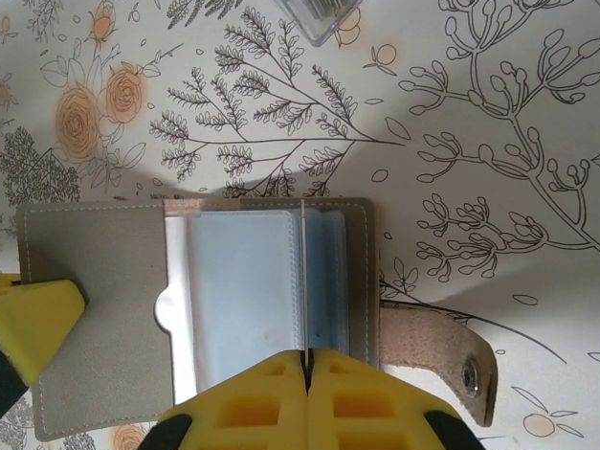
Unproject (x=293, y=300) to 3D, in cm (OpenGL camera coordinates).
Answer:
(-0.2, -2.6, -13.0)

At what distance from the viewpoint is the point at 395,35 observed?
0.126 metres

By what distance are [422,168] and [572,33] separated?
2.15 inches

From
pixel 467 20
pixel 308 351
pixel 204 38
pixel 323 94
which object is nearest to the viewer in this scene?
pixel 308 351

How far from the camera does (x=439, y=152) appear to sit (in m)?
0.124

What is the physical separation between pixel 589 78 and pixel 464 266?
0.065 meters

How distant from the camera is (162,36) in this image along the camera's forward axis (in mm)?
173

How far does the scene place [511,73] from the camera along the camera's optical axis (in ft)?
0.368

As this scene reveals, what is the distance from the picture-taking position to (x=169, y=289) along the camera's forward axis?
0.565ft

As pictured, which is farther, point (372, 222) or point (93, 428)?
point (93, 428)

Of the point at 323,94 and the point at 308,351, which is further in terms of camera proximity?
the point at 323,94

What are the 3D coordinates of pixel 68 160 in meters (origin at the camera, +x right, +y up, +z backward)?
(-0.135, 0.038, -0.216)

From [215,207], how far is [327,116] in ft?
0.213

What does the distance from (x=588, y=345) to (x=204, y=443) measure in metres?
0.115

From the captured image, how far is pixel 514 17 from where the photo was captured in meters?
0.110

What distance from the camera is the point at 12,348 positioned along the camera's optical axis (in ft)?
0.429

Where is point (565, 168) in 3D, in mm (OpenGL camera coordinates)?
(78, 17, -109)

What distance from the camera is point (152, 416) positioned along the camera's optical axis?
0.574 feet

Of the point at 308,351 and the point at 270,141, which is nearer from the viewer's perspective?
the point at 308,351

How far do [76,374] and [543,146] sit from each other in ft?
0.664

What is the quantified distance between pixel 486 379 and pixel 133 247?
14.9 centimetres

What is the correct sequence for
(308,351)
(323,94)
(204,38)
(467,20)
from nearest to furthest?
1. (308,351)
2. (467,20)
3. (323,94)
4. (204,38)

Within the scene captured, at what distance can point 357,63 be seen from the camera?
13.3 cm
